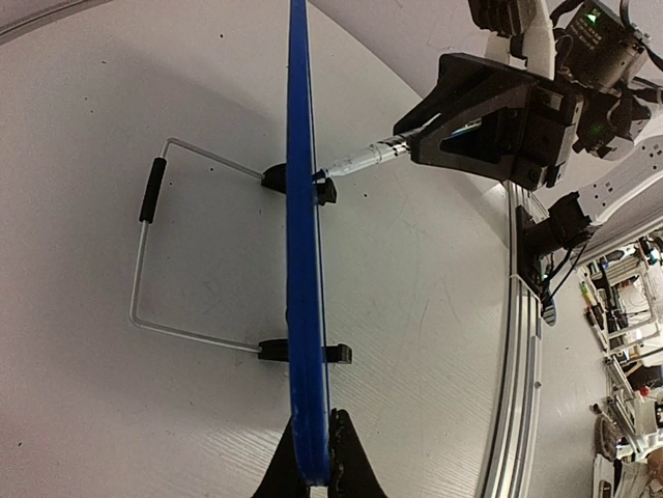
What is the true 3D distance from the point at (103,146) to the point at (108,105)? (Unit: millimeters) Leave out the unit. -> 50
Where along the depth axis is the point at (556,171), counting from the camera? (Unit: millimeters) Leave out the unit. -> 186
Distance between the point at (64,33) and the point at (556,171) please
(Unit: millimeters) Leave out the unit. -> 468
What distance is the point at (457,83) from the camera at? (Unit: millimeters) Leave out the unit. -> 183
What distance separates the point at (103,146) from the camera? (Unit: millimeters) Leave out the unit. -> 247
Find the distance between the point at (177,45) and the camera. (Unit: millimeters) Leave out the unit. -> 341
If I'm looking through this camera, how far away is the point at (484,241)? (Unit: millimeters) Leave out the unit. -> 530
